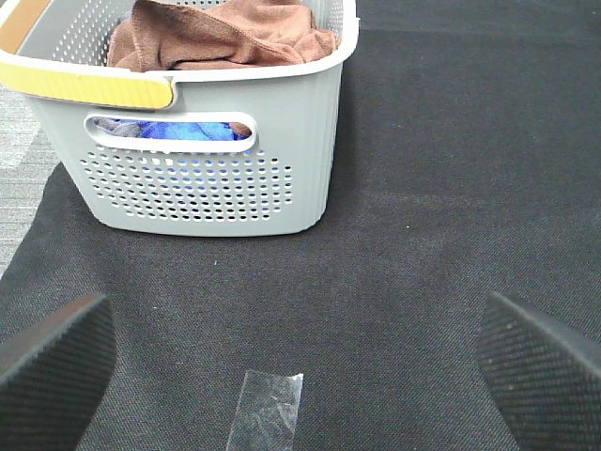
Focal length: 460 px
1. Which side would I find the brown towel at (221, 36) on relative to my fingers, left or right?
left
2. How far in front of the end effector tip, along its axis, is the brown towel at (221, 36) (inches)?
about 16.0 in
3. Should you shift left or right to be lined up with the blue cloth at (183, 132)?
left
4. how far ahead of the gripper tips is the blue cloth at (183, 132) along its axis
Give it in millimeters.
about 268 mm
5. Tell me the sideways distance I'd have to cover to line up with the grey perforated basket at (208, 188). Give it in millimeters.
left by 70 mm
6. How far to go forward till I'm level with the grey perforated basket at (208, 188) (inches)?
about 10.1 in
